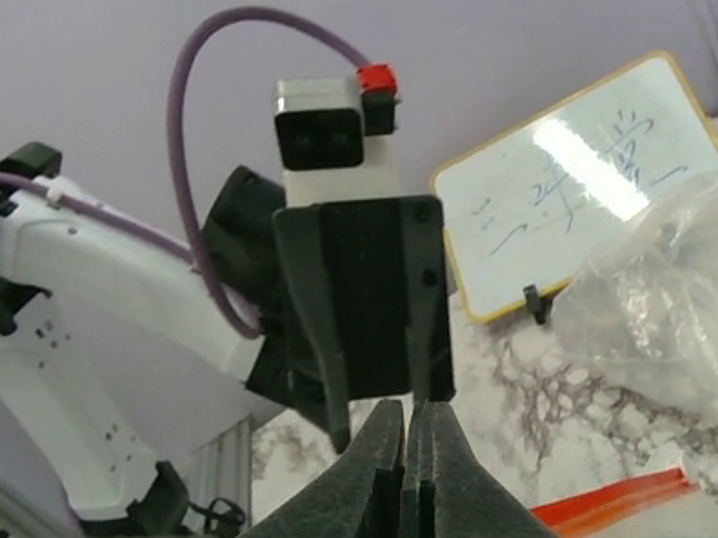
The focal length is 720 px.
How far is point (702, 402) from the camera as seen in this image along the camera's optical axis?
1.619 ft

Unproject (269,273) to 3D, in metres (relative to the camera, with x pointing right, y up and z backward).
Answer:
(-0.053, -0.003, -0.447)

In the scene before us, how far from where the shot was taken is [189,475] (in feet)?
3.054

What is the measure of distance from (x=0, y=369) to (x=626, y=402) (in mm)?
474

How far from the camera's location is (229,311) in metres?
0.458

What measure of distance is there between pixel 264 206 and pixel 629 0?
61.7cm

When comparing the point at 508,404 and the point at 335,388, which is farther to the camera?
the point at 508,404

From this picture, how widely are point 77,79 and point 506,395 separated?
54.9 centimetres

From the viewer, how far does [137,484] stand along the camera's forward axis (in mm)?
623

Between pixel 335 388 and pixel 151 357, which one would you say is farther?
pixel 151 357

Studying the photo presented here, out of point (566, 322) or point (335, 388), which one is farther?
point (566, 322)

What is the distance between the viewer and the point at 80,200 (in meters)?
0.486

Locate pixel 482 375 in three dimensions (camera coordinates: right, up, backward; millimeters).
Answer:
(124, -107, -708)

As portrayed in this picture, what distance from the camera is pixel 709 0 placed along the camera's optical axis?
2.657 feet

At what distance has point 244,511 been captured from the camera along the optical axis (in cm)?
76.9

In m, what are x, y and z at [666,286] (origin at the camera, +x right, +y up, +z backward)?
(0.211, -0.011, -0.473)

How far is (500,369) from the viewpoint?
697 millimetres

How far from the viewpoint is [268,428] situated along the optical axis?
2.956 ft

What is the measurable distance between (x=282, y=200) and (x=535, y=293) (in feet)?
1.141

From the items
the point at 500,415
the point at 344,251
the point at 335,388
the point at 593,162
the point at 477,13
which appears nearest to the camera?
the point at 335,388

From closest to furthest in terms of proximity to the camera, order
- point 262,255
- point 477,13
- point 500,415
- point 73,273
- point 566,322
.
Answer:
1. point 262,255
2. point 73,273
3. point 566,322
4. point 500,415
5. point 477,13

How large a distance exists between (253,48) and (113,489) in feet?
1.566

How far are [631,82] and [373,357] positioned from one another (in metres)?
0.538
